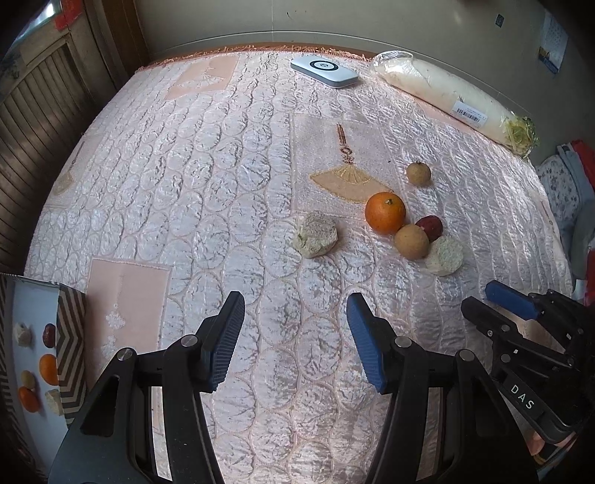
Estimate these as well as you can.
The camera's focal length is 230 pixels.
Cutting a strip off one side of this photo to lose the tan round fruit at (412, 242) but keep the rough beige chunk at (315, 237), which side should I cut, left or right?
Right.
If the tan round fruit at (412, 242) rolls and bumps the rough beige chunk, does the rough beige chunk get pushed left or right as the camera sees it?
Left.
